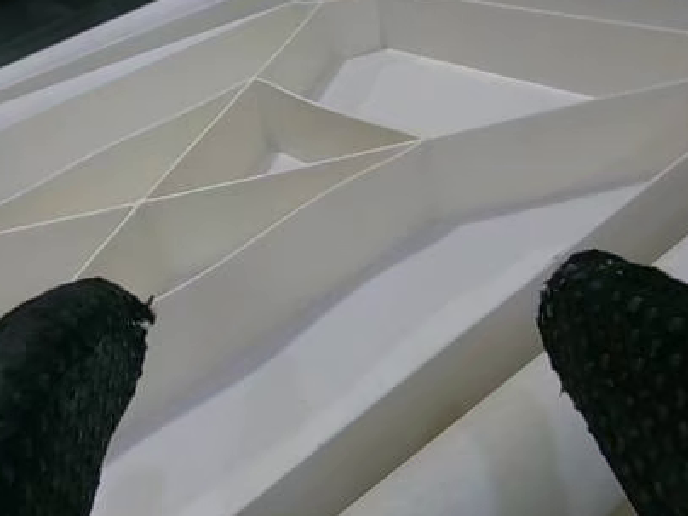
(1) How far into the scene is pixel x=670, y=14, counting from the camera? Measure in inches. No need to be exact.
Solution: 11 inches.
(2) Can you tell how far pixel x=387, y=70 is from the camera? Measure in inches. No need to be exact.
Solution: 13 inches.
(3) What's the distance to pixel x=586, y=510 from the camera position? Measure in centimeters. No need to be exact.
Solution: 12 centimeters.
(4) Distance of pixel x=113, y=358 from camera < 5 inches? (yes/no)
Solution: Yes.
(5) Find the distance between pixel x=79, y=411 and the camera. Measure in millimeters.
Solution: 75 millimeters.
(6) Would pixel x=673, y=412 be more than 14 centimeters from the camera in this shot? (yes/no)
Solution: No.
